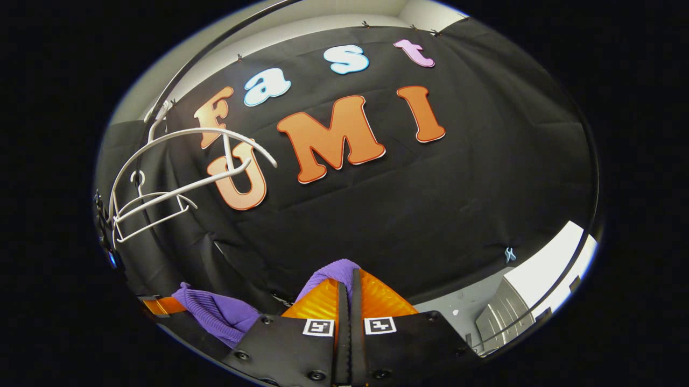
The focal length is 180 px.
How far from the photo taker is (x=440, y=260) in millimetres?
816

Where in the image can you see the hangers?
(177,172)

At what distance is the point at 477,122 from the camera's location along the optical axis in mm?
625

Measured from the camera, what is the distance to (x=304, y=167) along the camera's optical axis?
0.671 metres

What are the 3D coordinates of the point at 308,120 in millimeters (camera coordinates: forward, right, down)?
(627, -152, -361)

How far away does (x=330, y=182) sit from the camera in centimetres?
69.1

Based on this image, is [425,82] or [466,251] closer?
[425,82]

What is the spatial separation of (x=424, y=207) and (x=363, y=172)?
1.118 ft

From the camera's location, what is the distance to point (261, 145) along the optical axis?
2.127ft

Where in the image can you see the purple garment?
[215,312]

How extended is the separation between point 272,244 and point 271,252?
0.063m

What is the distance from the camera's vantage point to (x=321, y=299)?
0.093 m

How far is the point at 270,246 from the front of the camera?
77.8cm

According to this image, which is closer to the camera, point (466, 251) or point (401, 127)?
point (401, 127)

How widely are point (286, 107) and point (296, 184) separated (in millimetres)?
393

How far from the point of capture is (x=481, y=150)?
0.663 meters

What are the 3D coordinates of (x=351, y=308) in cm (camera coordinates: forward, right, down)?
(8.2, 0.3, 7.4)

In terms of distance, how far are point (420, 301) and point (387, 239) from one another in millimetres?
677
